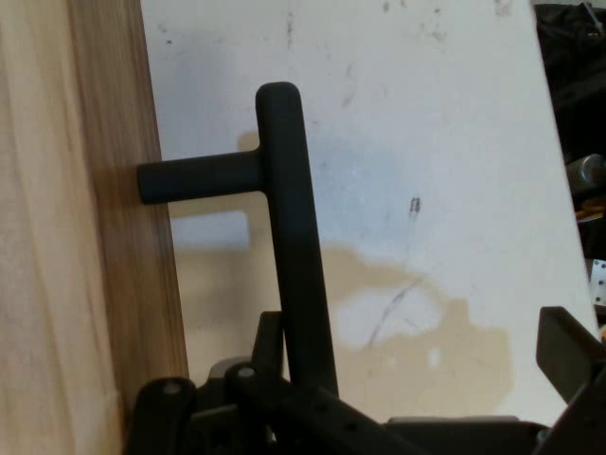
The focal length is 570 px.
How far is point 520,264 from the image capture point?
0.852 feet

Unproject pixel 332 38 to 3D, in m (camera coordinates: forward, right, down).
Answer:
(0.258, 0.013, -0.085)

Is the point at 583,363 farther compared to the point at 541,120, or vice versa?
the point at 541,120

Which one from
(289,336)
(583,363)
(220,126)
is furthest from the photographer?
(220,126)

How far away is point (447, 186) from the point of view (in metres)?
0.259

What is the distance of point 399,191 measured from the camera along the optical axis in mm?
258

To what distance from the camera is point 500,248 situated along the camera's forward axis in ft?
0.851

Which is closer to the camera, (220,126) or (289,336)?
(289,336)

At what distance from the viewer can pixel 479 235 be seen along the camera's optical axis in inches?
10.20

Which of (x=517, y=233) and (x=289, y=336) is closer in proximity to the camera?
(x=289, y=336)

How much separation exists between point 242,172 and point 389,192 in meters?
0.090

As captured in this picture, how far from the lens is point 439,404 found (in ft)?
0.845

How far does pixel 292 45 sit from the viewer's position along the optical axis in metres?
0.257

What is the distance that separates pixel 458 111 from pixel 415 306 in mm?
90

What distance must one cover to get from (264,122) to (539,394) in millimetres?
177

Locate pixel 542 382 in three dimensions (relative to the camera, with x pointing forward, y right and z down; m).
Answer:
(0.259, 0.107, 0.070)

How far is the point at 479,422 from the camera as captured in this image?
111mm

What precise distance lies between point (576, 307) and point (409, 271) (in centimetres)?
7.7

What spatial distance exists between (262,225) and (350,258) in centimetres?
4.2

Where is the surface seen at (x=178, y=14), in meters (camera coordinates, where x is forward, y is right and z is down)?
(0.255, -0.055, -0.094)

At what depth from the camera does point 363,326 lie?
25.7cm

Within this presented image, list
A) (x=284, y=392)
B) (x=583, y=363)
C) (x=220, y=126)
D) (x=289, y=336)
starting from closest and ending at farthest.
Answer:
(x=284, y=392), (x=583, y=363), (x=289, y=336), (x=220, y=126)
